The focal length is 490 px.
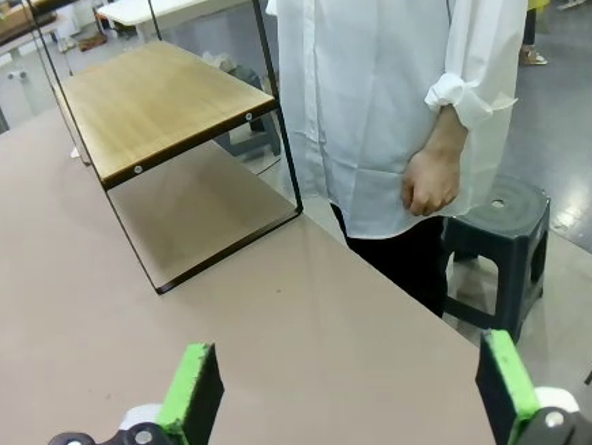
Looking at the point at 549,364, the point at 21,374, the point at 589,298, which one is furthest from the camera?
the point at 589,298

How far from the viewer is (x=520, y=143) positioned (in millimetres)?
2156

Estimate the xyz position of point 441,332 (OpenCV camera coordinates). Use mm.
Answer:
(138, 106, 446)

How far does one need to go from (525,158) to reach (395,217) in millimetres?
1524

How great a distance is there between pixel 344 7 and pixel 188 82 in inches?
9.39

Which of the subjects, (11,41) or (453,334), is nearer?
(453,334)

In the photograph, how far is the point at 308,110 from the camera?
2.633 ft

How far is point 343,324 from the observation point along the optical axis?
47.6 centimetres

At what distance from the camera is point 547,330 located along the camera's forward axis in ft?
4.33

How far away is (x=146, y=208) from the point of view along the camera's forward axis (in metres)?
0.69

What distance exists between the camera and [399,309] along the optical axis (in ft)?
1.56

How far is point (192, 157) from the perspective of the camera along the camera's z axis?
783 mm

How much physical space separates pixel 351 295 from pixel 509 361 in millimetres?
393

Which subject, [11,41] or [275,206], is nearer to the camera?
[275,206]

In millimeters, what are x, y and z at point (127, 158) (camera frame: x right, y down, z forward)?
(-171, -63, 473)

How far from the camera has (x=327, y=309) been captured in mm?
493

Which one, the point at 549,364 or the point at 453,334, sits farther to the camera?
the point at 549,364

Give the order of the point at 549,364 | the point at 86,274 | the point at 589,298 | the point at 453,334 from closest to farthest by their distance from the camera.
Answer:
the point at 453,334 → the point at 86,274 → the point at 549,364 → the point at 589,298

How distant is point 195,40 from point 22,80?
2121 mm

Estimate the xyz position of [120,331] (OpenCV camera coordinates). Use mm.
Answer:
(-196, 121, 515)

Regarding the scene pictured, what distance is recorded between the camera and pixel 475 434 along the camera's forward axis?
0.36 metres

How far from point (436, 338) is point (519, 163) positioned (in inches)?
72.79

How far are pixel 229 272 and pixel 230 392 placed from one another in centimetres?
15.9
